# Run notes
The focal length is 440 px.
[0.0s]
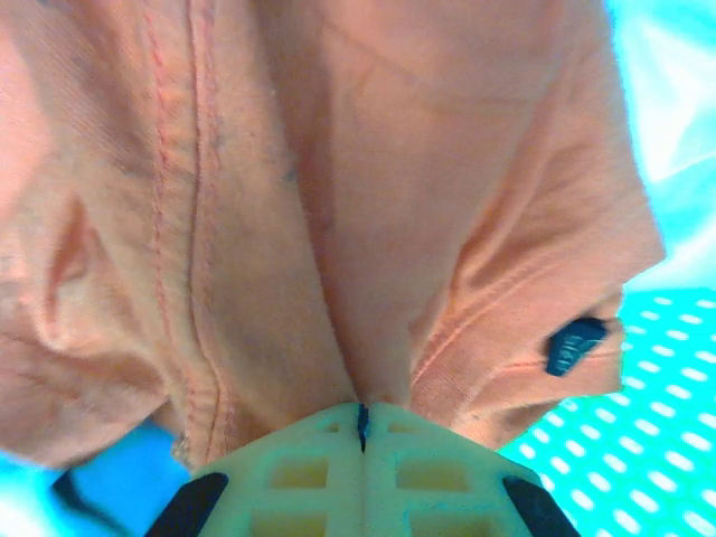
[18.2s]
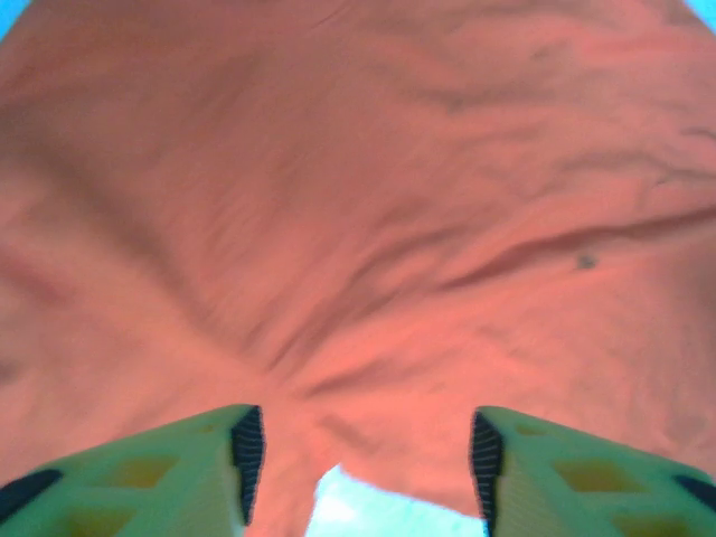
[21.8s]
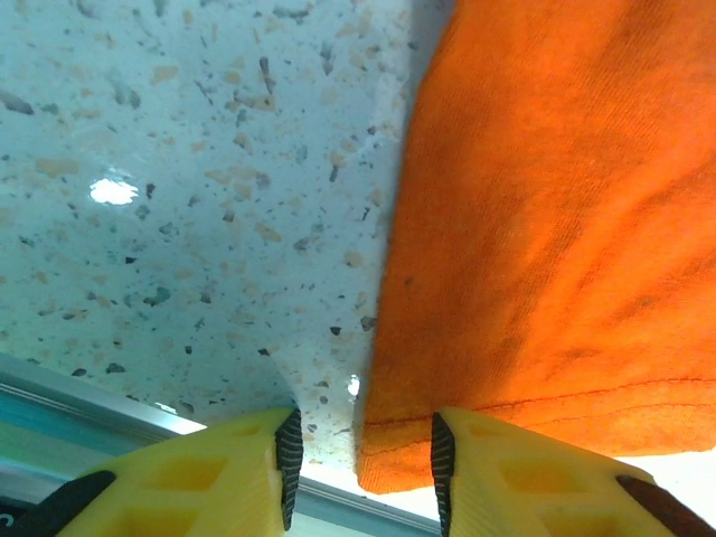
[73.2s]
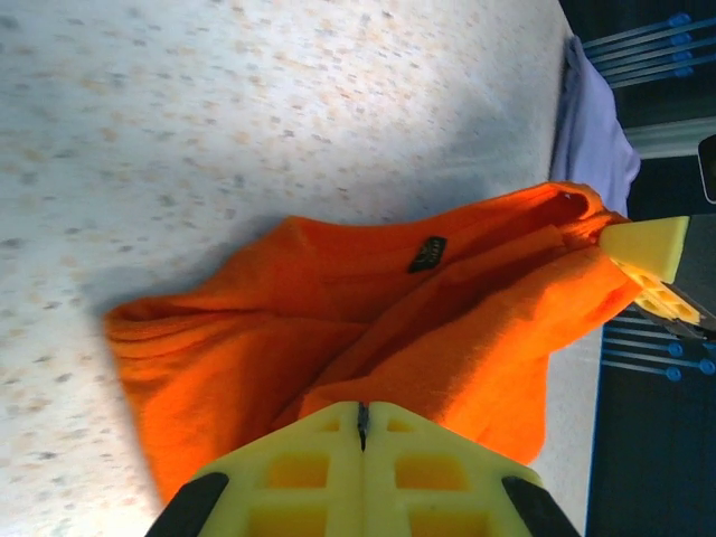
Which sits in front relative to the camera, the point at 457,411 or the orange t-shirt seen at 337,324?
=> point at 457,411
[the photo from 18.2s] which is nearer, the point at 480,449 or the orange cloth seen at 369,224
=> point at 480,449
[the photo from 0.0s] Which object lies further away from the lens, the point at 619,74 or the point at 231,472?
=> point at 619,74
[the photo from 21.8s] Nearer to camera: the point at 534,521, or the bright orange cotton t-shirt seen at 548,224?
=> point at 534,521
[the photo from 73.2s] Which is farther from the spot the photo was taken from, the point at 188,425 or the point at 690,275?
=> point at 690,275
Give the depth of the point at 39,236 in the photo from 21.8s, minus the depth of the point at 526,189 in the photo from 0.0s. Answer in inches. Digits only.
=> -1.4
